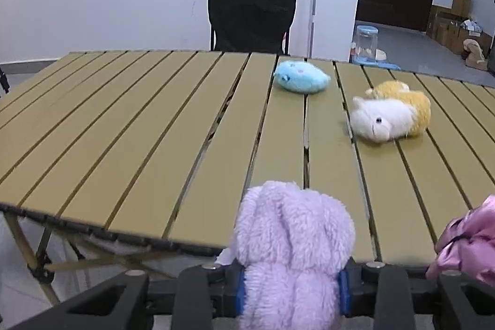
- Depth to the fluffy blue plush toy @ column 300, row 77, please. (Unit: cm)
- 53.8 centimeters
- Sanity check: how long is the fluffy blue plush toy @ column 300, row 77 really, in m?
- 0.087 meters
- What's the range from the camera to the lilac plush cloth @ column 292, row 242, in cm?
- 11.6 centimeters
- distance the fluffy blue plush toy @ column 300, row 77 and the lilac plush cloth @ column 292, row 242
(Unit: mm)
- 453 millimeters
